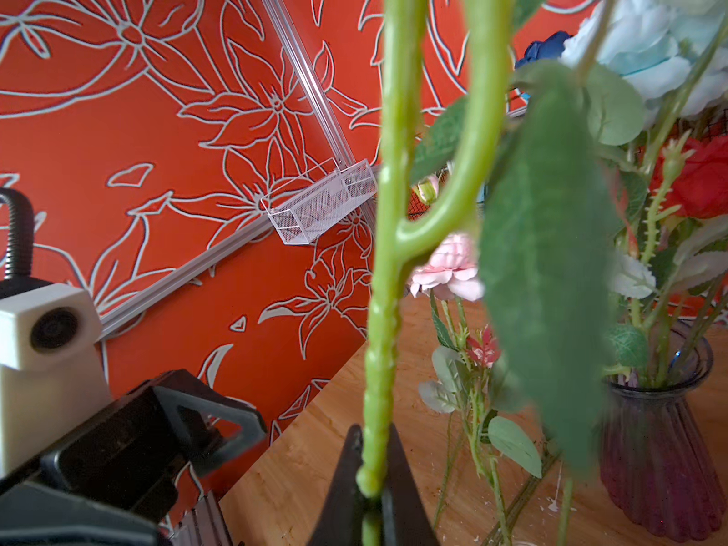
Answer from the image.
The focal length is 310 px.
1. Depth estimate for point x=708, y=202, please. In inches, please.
7.8 inches
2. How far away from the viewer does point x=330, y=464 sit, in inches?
24.6 inches
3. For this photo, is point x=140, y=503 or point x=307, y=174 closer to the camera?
Point x=140, y=503
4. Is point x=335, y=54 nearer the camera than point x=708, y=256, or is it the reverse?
Point x=708, y=256
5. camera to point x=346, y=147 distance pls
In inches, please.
34.5 inches
